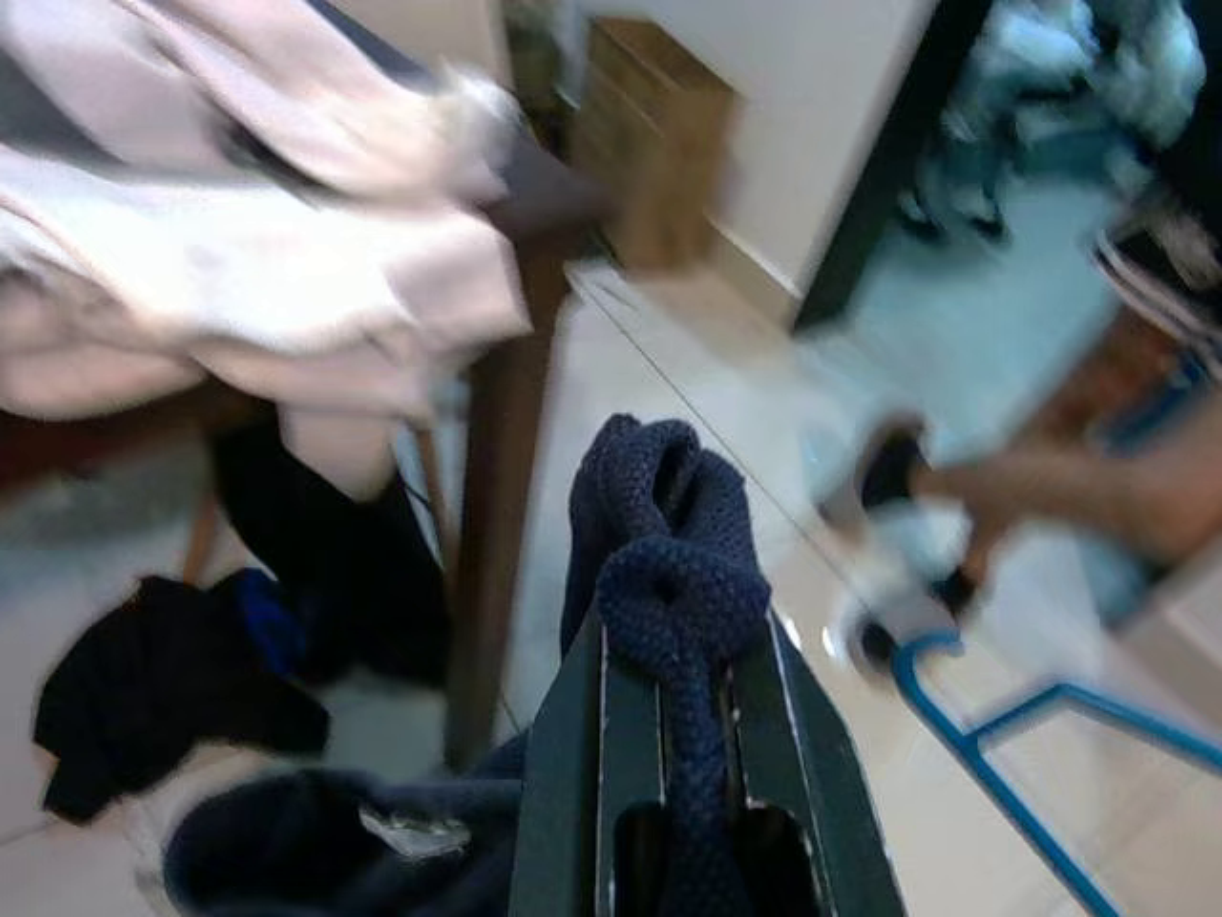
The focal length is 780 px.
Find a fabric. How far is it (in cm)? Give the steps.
Location: (167, 677)
Edge pixels: (135, 592), (184, 757)
Span in the image = √((184 − 135)² + (757 − 592)²) = 172 px
Physical span ≈ 21.0 cm
Depth = focal length × physical span / span in the image = 780 × 21.0 / 172 = 95.2 cm
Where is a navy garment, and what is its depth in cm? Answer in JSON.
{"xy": [663, 562], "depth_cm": 8.2}
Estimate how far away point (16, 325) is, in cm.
24.6
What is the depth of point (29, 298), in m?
0.246
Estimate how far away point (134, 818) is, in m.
0.860
